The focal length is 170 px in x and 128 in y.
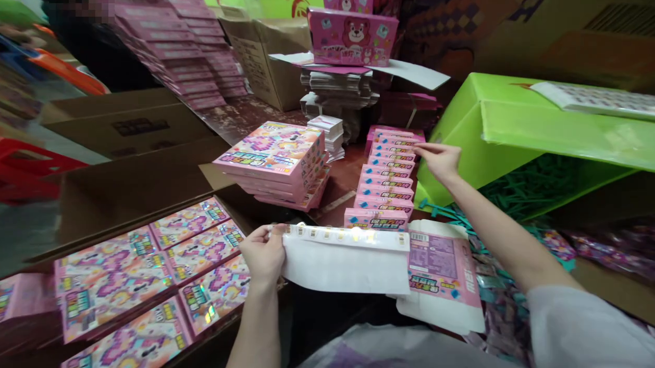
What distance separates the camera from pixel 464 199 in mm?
268

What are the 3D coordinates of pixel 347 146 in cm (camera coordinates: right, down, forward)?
(9.2, -22.7, 74.3)

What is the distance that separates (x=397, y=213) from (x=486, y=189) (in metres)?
0.421

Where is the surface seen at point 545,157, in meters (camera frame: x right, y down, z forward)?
(0.665, -0.106, 0.412)

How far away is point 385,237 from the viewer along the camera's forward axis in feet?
0.809

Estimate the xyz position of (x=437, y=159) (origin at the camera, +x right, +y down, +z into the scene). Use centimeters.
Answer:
(21.2, -6.4, 29.2)

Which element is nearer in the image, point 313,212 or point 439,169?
point 439,169

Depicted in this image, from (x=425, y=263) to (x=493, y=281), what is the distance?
174 millimetres

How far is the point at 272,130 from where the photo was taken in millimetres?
362

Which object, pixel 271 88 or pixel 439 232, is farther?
pixel 271 88

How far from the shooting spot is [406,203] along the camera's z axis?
1.164 feet

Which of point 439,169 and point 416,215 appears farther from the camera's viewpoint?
point 416,215

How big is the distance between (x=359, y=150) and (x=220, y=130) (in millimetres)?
680

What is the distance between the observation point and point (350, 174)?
0.640 m

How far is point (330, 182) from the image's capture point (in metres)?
0.604

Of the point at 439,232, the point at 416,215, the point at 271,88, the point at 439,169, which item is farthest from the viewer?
the point at 271,88

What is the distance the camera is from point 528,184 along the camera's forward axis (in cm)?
45.6

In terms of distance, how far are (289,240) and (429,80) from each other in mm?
659

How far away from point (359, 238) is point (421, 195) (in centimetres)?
39.5

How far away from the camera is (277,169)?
0.284 metres

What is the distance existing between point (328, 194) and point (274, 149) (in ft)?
1.015

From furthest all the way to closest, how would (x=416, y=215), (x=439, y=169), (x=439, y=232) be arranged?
(x=416, y=215), (x=439, y=232), (x=439, y=169)

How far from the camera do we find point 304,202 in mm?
398
